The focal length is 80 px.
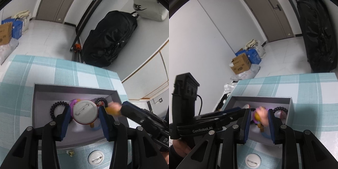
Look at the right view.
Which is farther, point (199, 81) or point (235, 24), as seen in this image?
point (235, 24)

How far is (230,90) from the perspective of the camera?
1122 millimetres

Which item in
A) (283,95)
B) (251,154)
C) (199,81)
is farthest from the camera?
(199,81)

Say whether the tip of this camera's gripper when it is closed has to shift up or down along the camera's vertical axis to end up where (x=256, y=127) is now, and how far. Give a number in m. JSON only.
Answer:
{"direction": "down", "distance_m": 0.069}

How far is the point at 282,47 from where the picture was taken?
1526 mm

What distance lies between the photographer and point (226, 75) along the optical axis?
3.966 feet

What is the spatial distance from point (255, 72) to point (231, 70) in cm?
40.9

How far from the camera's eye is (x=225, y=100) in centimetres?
107.0

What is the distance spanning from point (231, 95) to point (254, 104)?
184 mm

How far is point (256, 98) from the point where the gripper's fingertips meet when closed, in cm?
7.3

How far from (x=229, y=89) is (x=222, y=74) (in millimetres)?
260

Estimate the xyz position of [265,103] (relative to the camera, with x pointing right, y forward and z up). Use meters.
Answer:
(0.030, 0.196, -0.047)

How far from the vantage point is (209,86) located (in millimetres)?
983

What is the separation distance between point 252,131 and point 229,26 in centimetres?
169.1

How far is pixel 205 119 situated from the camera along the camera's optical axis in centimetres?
10.5

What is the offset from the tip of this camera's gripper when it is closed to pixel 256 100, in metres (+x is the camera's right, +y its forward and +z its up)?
(-0.002, 0.078, 0.005)

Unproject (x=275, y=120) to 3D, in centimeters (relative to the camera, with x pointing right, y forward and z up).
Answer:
(2.6, 8.6, -4.3)

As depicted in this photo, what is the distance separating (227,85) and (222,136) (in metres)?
1.11

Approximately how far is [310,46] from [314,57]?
0.209 ft

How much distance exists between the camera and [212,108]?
99.7 cm

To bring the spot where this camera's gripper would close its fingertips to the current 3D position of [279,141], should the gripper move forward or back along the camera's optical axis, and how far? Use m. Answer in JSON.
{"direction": "back", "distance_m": 0.068}

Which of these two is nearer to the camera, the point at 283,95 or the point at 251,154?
the point at 251,154

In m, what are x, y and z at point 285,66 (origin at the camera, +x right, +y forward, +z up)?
(0.445, 1.040, 0.265)

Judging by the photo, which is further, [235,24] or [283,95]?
[235,24]

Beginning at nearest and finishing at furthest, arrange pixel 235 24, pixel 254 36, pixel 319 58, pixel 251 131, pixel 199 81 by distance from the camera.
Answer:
pixel 251 131
pixel 319 58
pixel 199 81
pixel 235 24
pixel 254 36

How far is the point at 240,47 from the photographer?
1.45 metres

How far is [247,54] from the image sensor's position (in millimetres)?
1248
